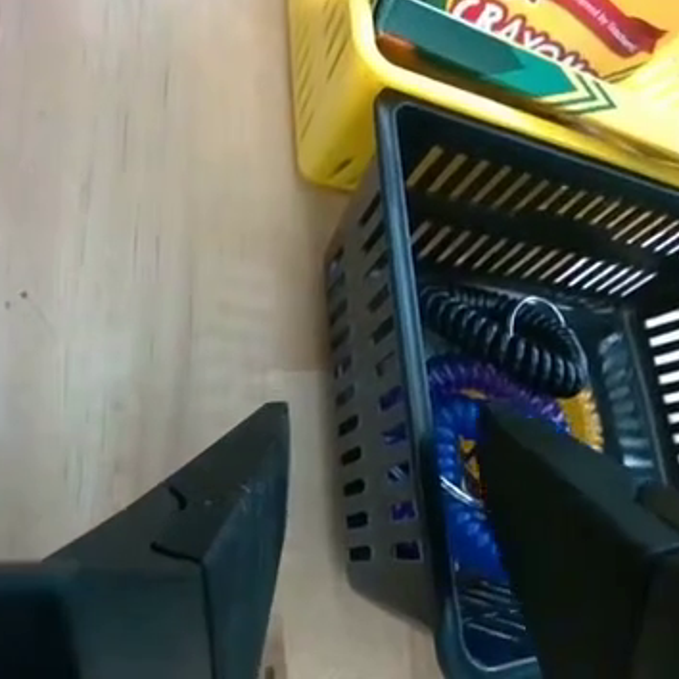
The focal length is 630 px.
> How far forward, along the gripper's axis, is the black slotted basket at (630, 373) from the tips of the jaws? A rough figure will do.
11 centimetres
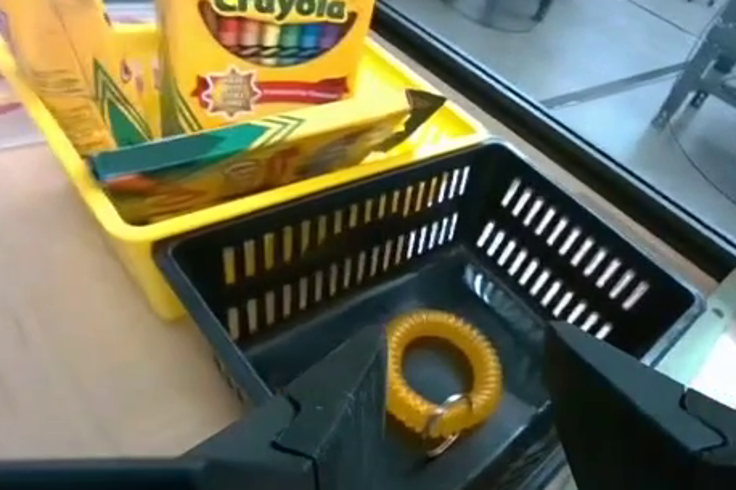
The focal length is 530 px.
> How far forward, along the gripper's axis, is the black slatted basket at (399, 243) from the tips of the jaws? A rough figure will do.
11 centimetres
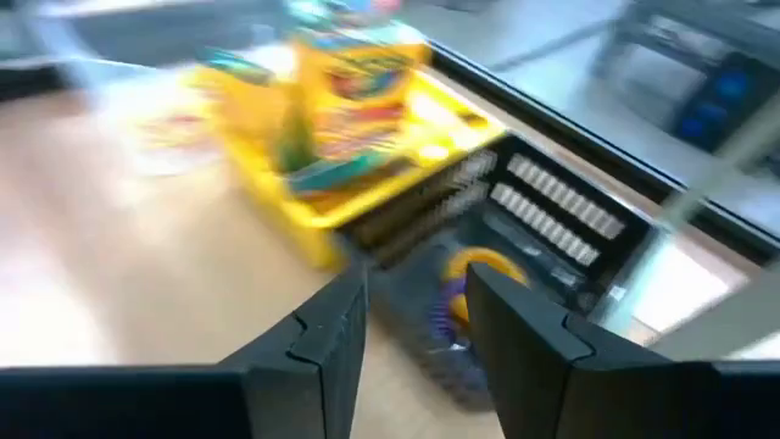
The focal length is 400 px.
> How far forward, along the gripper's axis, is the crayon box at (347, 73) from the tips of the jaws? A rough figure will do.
13 centimetres
